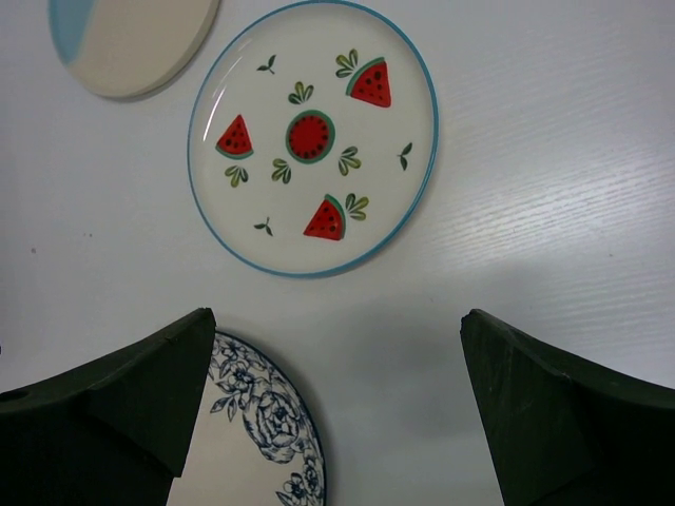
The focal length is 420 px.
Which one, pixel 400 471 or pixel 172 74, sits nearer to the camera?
pixel 400 471

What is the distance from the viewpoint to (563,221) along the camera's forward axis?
259mm

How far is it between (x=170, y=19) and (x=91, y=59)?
0.333 ft

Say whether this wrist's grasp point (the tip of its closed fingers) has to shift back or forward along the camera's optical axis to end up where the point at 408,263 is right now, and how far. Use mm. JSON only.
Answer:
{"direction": "forward", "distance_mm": 145}

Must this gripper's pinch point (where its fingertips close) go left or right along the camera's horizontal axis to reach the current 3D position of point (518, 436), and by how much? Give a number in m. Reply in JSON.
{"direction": "right", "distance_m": 0.046}

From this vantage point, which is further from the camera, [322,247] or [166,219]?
[166,219]

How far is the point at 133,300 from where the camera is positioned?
15.24 inches

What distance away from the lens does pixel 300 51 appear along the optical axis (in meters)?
0.324

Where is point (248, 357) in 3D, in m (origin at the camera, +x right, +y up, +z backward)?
(-0.077, -0.080, -0.331)

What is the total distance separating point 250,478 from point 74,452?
0.304m

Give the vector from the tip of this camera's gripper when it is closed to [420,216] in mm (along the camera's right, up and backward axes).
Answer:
(55, 51, -142)

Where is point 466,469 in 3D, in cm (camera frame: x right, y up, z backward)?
(8.2, -14.3, -27.9)

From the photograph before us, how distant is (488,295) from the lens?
10.80 inches

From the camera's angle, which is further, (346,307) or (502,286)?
(346,307)

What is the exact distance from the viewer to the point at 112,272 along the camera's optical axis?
0.397 meters

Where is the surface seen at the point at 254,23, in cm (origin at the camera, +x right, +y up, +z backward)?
(-7.2, 18.7, -32.8)

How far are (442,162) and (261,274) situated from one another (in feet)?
0.541

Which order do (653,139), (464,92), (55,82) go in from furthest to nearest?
1. (55,82)
2. (464,92)
3. (653,139)

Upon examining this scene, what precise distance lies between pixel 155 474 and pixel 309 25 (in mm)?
322

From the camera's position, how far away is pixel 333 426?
1.029 ft

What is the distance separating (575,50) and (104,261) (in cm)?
42.6

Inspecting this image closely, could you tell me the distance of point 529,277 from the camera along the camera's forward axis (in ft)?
0.871

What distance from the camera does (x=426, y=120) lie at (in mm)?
288

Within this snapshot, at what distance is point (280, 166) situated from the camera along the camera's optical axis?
0.329m

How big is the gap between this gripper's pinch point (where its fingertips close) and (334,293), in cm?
16.5

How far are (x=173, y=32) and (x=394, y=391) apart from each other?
1.170ft

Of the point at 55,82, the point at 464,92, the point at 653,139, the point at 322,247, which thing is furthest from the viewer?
the point at 55,82
